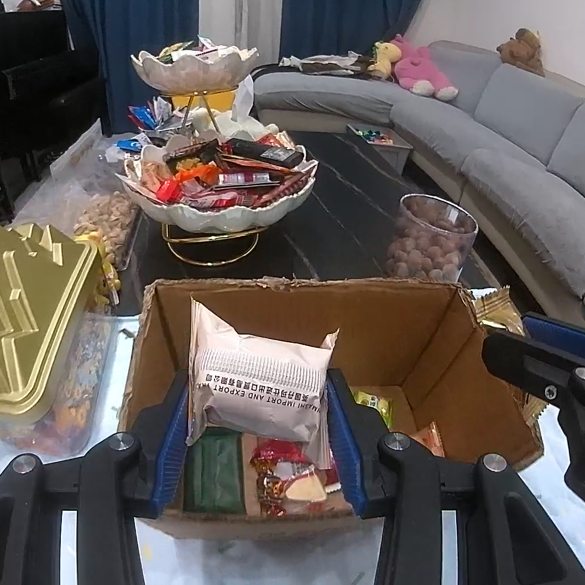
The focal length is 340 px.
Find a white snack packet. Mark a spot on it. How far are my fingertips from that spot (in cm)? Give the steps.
Where the fingertips would meet: pixel (257, 380), depth ≈ 13.1 cm
White snack packet: pixel (262, 386), depth ≈ 9.9 cm
Ahead = object depth - fingertip depth = 9.9 - 13.1 = -3.2 cm
Right of the fingertips ≈ 0.2 cm
Down from the fingertips ≈ -0.6 cm
Distance = √(ahead² + right² + down²) = √((-3.2)² + 0.2² + (-0.6)²) = 3.3 cm
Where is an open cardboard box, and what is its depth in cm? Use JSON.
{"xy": [312, 314], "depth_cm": 24.3}
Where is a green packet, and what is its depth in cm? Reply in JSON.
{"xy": [214, 474], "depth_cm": 24.6}
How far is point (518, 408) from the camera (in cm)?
15.9
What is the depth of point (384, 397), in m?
0.315
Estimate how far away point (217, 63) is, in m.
0.378
